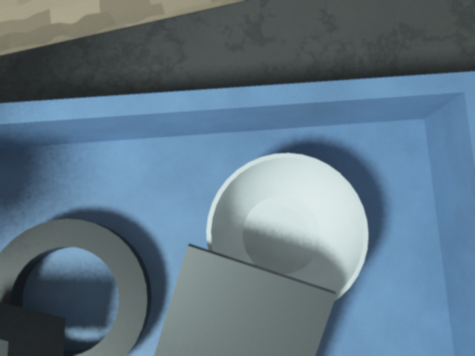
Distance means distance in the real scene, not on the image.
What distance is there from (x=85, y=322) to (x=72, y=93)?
0.178 metres

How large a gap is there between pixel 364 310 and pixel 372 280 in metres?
0.023

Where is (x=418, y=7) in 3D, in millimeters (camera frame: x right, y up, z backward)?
(149, 140, -443)

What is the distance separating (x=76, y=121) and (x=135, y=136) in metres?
0.065

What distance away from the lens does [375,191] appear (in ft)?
1.372

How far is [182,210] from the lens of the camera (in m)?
0.412

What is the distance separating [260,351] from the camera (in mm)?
357

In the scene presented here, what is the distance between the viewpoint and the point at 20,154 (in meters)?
0.415

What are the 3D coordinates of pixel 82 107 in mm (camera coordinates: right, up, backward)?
(-100, 45, -348)

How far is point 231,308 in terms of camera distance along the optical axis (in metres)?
0.355

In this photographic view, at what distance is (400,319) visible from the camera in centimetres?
40.5

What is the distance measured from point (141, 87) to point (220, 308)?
0.608 ft

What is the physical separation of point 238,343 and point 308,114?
16.5 centimetres

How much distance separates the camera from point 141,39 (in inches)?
17.06

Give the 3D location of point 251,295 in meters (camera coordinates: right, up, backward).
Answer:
(0.009, -0.077, -0.353)

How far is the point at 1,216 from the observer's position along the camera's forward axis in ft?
1.340

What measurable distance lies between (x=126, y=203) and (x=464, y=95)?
0.253 metres

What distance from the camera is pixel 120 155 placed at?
0.417 meters
